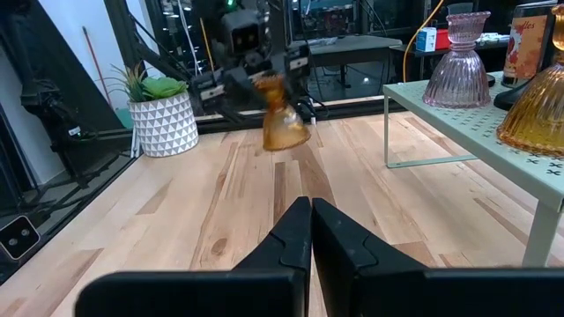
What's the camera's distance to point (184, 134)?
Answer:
66.5 cm
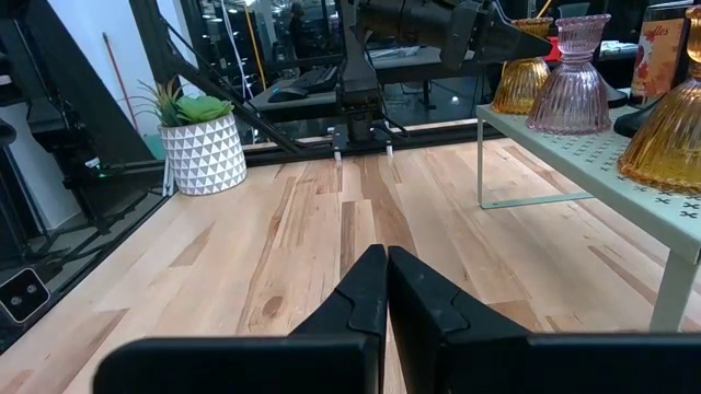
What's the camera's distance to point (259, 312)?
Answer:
35.0 cm
